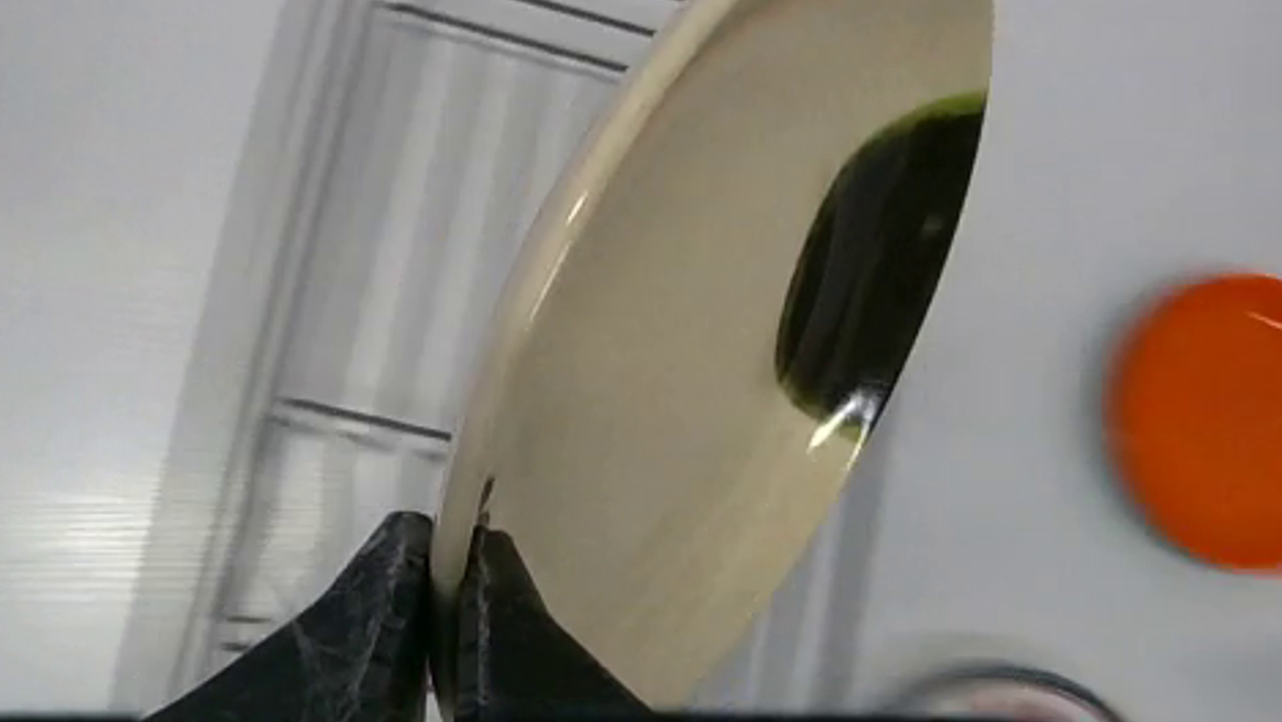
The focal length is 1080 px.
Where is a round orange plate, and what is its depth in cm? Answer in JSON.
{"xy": [1239, 373], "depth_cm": 54.5}
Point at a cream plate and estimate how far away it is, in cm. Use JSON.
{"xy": [638, 449], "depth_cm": 19.8}
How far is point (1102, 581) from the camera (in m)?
0.532
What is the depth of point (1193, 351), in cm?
54.2
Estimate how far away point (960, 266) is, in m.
0.538
